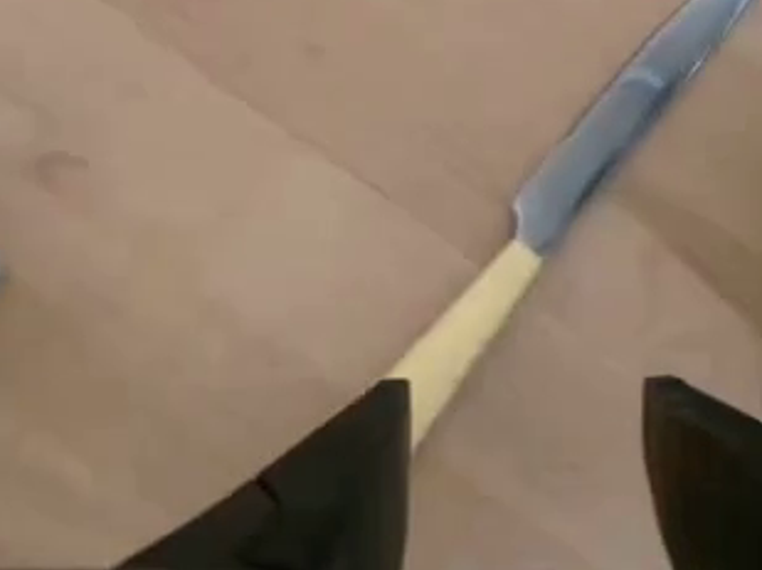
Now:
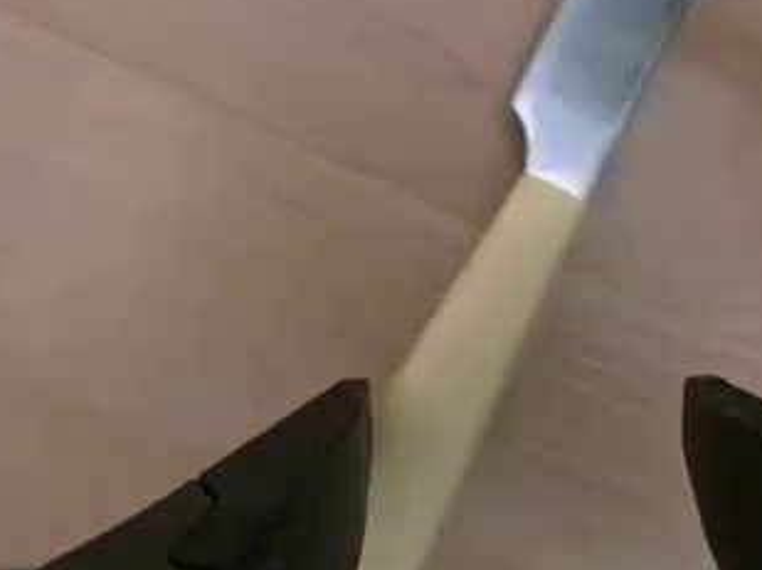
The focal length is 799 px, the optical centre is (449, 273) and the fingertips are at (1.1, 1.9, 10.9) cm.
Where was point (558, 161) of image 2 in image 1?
[531, 238]
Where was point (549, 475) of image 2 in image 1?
[503, 425]
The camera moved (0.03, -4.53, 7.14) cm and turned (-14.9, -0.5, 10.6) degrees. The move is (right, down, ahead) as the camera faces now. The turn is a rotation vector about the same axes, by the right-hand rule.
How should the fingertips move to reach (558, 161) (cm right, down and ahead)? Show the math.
Same point in image 1: (531, 238)
Lens distortion: small
Without the rotation = (531, 238) rotated by (14.9, 0.5, -10.6) degrees = (514, 7)
Shift in y = 7 - 161 = -154 px
Pixels from centre = 7 - 273 = -266 px
Depth = (focal length * move down - pixels from centre * move ahead) / shift = (799 * (-4.53) - (-266) * 7.14) / (-154) = (-3619.47 - (-1899.24)) / (-154) = -1720.23 / (-154) = 11.2 cm
Right of the camera = (x - centre x) * depth / focal length = (558 - 449) * 11.2 / 799 = 1.5 cm
Down from the camera = (y - centre y) * depth / focal length = (161 - 273) * 11.2 / 799 = -1.6 cm
Offset = (right, down, depth) - fingertips = (1.5, -1.6, 11.2) - (1.1, 1.9, 10.9) = (0.4, -3.5, 0.3) cm
Between the fingers? no
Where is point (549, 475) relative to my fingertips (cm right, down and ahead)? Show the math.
Same point in image 1: (503, 425)
Lens distortion: small
Without the rotation = (503, 425) rotated by (14.9, 0.5, -10.6) degrees = (517, 204)
Shift in y = 204 - 475 = -271 px
Pixels from centre = 204 - 273 = -69 px
Depth = (focal length * move down - pixels from centre * move ahead) / shift = (799 * (-4.53) - (-69) * 7.14) / (-271) = (-3619.47 - (-492.66)) / (-271) = -3126.81 / (-271) = 11.5 cm
Right of the camera = (x - centre x) * depth / focal length = (549 - 449) * 11.5 / 799 = 1.4 cm
Down from the camera = (y - centre y) * depth / focal length = (475 - 273) * 11.5 / 799 = 2.9 cm
Offset = (right, down, depth) - fingertips = (1.4, 2.9, 11.5) - (1.1, 1.9, 10.9) = (0.3, 1.0, 0.6) cm
Between the fingers? maybe
